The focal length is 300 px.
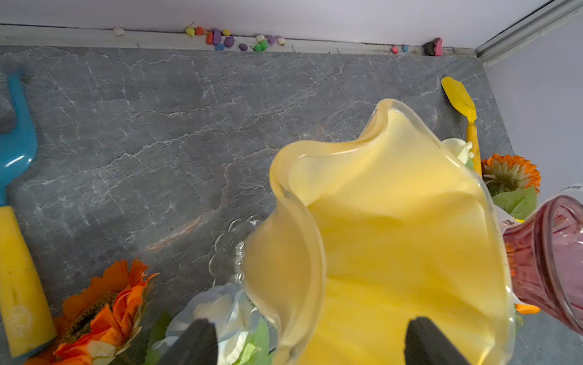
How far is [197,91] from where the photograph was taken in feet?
1.125

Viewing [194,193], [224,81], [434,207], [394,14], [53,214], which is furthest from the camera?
[394,14]

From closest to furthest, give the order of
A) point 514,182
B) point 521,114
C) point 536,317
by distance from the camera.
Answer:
point 514,182, point 536,317, point 521,114

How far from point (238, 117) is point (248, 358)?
9.07 inches

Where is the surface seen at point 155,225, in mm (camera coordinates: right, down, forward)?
(-127, 37, 301)

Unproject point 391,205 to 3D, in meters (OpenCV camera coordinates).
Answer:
(0.064, 0.013, 0.195)

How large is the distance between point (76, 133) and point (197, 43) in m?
0.165

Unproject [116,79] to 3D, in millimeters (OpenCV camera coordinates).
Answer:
(-174, -97, 309)

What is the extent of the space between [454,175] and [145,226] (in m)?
0.265

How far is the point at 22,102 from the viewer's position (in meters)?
0.255

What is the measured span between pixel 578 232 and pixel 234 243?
315 mm

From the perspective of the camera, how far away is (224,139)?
0.346m

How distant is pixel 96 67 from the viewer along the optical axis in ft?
0.997

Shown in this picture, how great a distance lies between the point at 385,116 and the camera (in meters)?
0.151

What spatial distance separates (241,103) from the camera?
0.364 m

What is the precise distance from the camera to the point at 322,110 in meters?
0.415

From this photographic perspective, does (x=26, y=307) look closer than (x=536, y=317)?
Yes

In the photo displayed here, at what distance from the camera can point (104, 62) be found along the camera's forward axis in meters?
0.308

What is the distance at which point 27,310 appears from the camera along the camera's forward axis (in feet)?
0.767

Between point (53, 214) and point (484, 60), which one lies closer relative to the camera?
point (53, 214)

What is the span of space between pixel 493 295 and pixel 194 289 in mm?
249

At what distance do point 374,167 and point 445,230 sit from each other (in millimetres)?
55

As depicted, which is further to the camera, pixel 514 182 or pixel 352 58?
pixel 514 182
